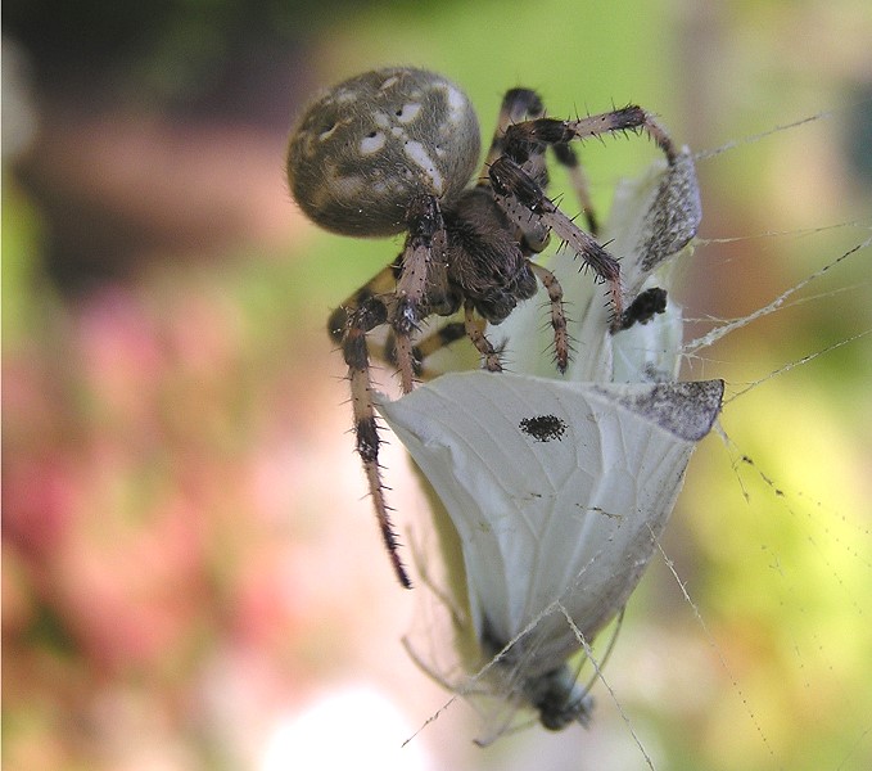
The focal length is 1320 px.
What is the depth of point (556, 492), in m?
0.059
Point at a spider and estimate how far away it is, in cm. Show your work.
Position in the image: (446, 225)
Edge pixels: (400, 580), (461, 94)
Apparent size = sqrt((461 - 400)**2 + (580 - 94)**2) = 490 px
Actual size ~ 2.6 cm
Distance = focal length * actual size / apparent size = 1320 * 2.6 / 490 = 7.0 cm
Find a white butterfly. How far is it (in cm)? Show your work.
Position in the image: (564, 459)
Edge pixels: (497, 690), (656, 166)
Apparent size = sqrt((656 - 497)**2 + (690 - 166)**2) = 548 px
Actual size ~ 2.5 cm
Distance = focal length * actual size / apparent size = 1320 * 2.5 / 548 = 6.0 cm
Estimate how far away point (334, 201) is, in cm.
7.1
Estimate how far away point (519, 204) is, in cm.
7.2
